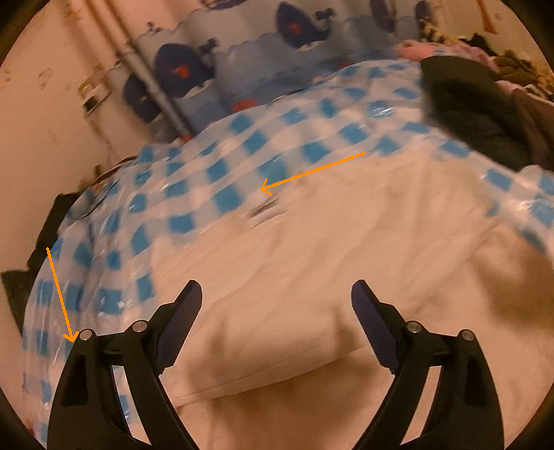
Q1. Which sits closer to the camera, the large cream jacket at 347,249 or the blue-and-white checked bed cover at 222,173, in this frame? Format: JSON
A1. {"answer": "large cream jacket"}

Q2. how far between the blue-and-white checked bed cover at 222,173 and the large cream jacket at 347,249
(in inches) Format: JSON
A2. {"answer_in": 13.1}

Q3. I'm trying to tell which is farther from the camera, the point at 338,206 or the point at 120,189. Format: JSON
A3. {"answer": "point at 120,189"}

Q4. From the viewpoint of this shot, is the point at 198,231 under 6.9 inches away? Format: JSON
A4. {"answer": false}

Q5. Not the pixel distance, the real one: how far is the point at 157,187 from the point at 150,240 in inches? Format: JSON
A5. {"answer_in": 6.8}

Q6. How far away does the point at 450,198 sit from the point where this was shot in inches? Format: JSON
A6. {"answer_in": 7.7}

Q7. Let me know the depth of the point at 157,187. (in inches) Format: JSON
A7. {"answer_in": 18.9}

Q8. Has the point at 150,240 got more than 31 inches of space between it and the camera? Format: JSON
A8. {"answer": false}

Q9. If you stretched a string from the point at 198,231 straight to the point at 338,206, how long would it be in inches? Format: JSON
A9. {"answer_in": 10.3}

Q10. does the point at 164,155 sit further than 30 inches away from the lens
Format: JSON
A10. {"answer": false}

